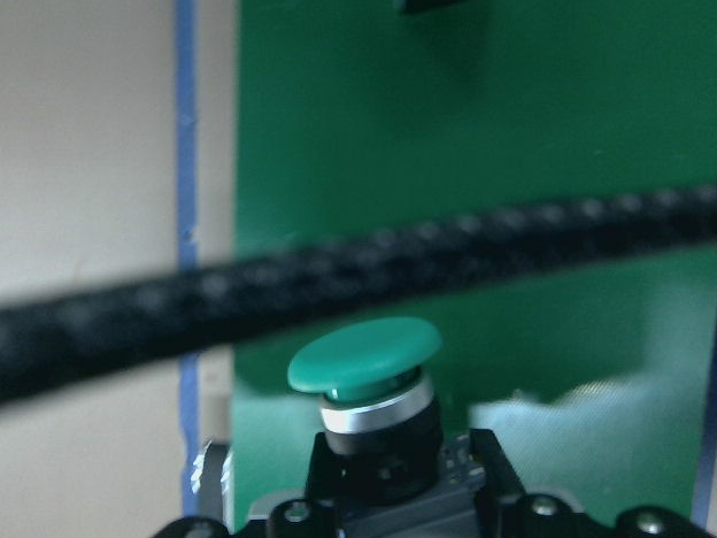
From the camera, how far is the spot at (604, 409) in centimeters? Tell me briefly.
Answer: About 16.5 centimeters.
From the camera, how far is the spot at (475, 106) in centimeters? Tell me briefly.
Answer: About 15.8 centimeters.
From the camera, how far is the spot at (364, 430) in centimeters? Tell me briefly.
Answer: About 13.2 centimeters.
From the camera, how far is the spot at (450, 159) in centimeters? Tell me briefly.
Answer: About 16.1 centimeters.
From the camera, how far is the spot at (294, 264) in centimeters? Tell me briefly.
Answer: About 14.8 centimeters.
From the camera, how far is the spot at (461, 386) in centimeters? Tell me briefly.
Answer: About 16.5 centimeters.
